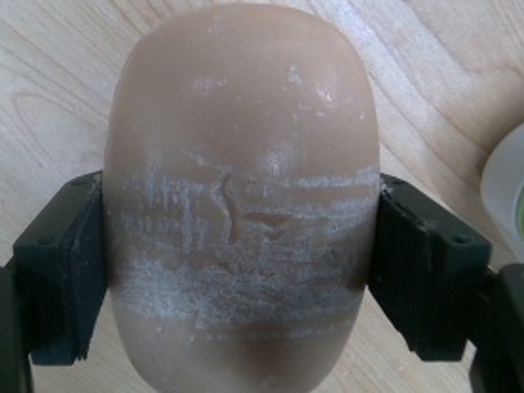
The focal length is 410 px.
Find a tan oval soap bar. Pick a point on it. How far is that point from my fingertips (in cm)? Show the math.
Where the fingertips would meet: at (242, 211), depth ≈ 11.2 cm
Tan oval soap bar: at (240, 183), depth ≈ 7.1 cm
Ahead = object depth − fingertip depth = 7.1 − 11.2 = -4.1 cm
Right of the fingertips ≈ -0.4 cm
Down from the fingertips ≈ -0.7 cm
Distance = √(ahead² + right² + down²) = √((-4.1)² + (-0.4)² + (-0.7)²) = 4.2 cm
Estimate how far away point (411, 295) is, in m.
0.079
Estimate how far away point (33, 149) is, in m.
0.148
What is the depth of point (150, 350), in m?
0.084
